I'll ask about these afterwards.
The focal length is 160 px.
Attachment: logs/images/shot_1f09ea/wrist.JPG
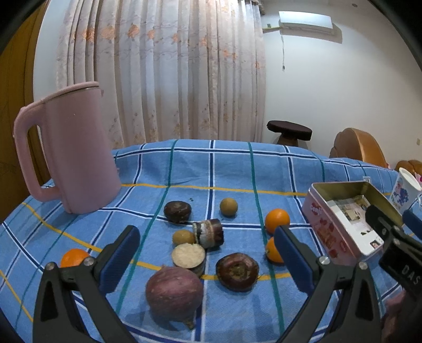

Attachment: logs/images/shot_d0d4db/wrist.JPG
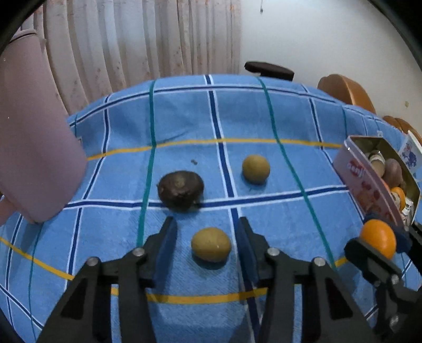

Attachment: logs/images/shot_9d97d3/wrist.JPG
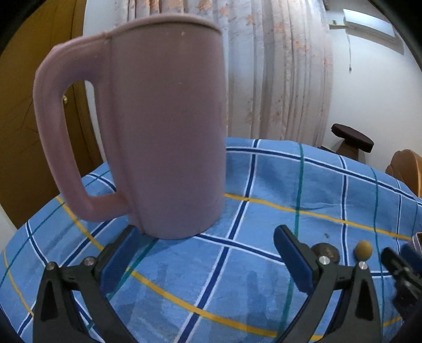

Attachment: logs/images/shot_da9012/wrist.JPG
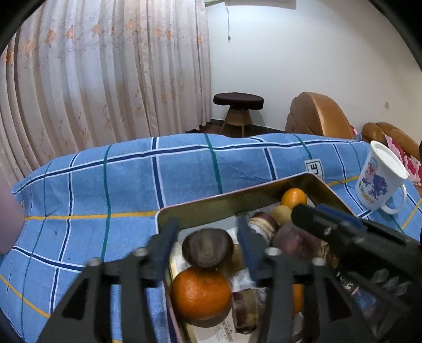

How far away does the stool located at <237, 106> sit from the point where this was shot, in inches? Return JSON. {"value_in": 65.9}
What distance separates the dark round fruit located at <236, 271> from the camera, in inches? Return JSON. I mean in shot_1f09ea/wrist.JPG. {"value_in": 5.2}
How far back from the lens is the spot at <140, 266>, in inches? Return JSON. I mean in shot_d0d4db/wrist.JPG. {"value_in": 2.6}
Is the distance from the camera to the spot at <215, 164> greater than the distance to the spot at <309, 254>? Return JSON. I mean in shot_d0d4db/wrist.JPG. {"value": true}
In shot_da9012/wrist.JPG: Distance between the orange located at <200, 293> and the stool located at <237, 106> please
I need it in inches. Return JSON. {"value_in": 73.5}
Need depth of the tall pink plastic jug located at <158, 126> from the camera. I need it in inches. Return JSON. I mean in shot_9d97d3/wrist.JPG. {"value_in": 4.3}
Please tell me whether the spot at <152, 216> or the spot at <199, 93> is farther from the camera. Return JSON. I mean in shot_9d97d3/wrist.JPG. {"value": "spot at <152, 216>"}
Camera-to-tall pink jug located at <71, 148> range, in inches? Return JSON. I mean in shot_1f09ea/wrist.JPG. {"value_in": 7.1}
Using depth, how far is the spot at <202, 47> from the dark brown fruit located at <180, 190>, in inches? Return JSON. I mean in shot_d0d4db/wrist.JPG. {"value_in": 62.3}
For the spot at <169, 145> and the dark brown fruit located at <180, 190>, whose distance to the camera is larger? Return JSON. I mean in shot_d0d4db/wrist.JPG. {"value": "spot at <169, 145>"}
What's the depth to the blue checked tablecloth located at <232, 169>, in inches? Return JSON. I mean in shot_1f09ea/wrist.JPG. {"value_in": 11.6}
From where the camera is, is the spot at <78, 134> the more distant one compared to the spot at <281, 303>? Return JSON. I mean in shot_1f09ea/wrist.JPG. {"value": true}
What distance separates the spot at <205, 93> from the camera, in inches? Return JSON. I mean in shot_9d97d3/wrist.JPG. {"value_in": 4.4}
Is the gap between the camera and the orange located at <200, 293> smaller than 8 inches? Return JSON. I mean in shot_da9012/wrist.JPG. {"value": true}
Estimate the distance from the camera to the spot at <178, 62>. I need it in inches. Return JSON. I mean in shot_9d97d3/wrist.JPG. {"value_in": 3.5}
